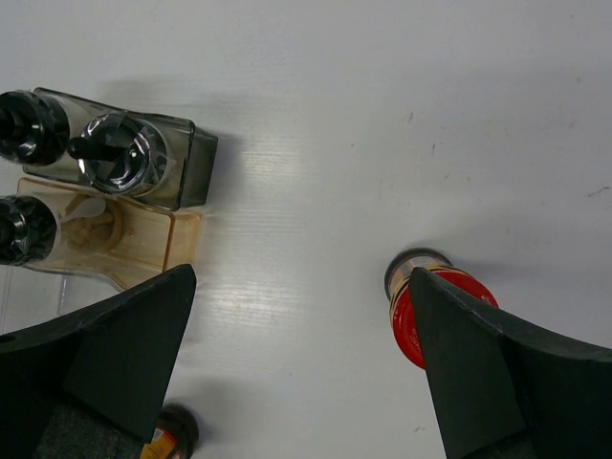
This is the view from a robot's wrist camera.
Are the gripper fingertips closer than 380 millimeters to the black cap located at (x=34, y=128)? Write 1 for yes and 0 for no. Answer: 1
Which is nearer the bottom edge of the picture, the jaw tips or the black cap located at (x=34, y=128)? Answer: the jaw tips
